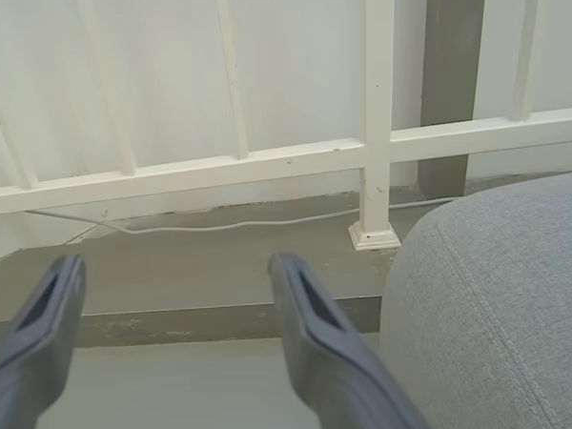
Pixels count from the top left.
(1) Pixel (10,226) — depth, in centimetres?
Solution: 89.4 centimetres
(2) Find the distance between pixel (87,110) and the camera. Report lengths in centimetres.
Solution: 89.2 centimetres
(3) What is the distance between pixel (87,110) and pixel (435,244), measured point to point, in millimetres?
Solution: 734 millimetres
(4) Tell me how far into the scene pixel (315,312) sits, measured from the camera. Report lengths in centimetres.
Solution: 9.5 centimetres
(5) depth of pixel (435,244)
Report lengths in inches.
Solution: 16.9 inches
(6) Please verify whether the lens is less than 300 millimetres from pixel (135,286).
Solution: No
